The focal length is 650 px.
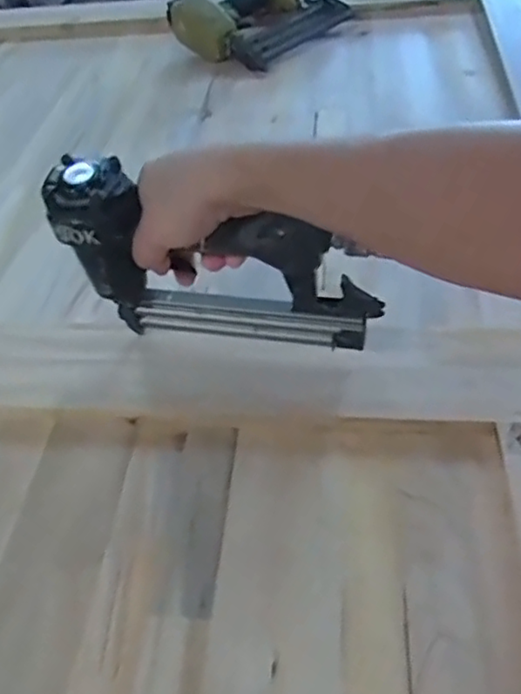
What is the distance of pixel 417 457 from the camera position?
492mm

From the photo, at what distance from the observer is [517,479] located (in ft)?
1.50

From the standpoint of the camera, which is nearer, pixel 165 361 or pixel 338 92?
pixel 165 361

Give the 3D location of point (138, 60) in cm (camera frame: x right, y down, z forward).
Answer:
(-21.1, -49.4, 111.1)

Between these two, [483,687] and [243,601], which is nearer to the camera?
[483,687]

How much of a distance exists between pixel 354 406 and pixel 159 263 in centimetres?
18.6

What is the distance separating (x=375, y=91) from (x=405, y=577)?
2.318 feet

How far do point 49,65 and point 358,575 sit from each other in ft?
3.34

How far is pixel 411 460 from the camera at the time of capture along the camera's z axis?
1.607 ft

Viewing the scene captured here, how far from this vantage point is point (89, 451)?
1.697 ft

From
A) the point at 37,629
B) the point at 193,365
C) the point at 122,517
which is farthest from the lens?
the point at 193,365

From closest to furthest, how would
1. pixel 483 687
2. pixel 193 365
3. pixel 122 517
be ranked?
pixel 483 687 < pixel 122 517 < pixel 193 365

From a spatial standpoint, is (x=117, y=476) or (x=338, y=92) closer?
(x=117, y=476)

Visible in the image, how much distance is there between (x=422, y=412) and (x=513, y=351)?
0.09m

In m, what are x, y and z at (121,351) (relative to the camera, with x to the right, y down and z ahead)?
(-0.120, 0.004, 0.562)

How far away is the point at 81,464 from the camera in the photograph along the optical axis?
0.51m

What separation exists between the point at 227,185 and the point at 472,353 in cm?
25.7

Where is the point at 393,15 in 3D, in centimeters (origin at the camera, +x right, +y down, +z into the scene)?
(22.0, -55.1, 107.8)

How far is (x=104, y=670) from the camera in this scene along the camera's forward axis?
403 mm

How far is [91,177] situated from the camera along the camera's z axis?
433 mm

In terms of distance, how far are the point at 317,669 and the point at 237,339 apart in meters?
0.25

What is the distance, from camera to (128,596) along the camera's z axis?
0.44m

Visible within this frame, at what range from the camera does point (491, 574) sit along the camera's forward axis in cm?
42.4
